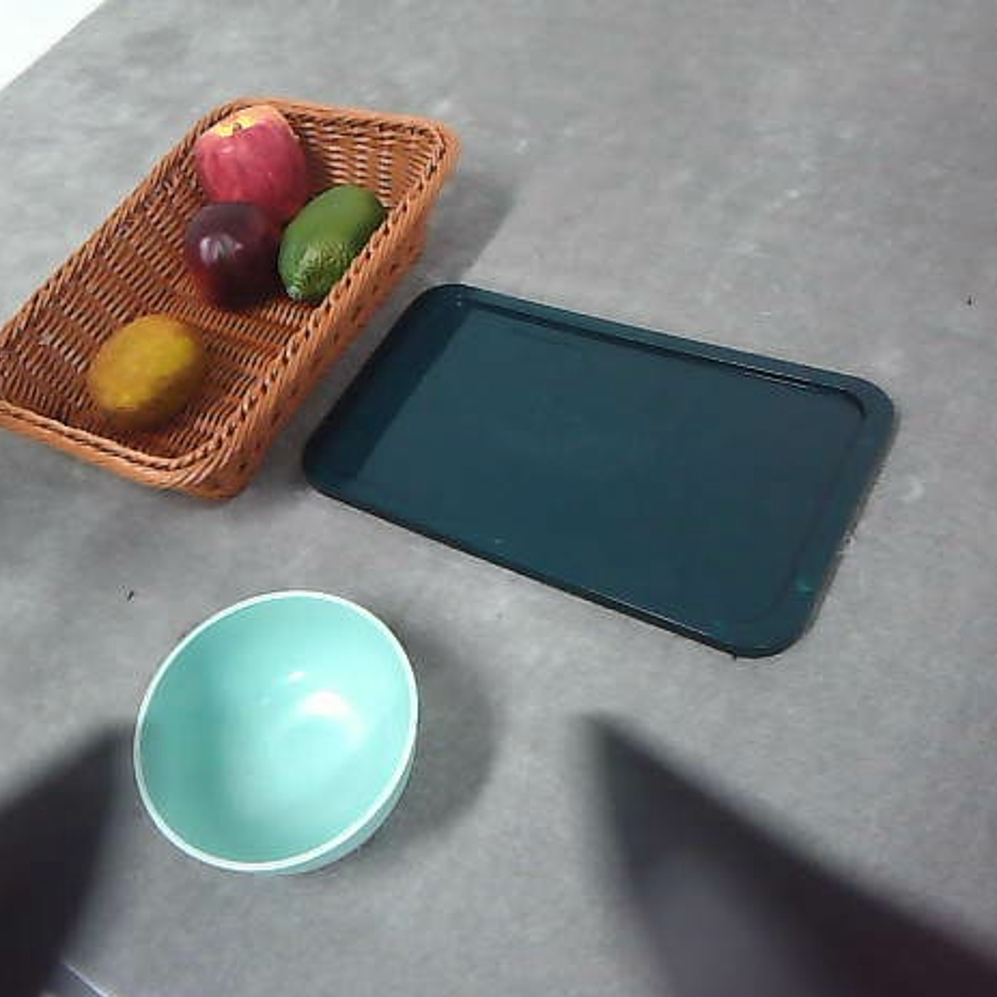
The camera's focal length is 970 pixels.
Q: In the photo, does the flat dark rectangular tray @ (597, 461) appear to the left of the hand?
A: No.
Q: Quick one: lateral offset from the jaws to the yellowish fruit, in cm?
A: left: 11.6
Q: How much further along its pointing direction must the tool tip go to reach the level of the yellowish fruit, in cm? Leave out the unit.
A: 42.4
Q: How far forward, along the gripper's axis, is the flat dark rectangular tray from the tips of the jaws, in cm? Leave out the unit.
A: 36.4
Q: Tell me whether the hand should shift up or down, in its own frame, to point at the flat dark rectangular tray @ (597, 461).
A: down
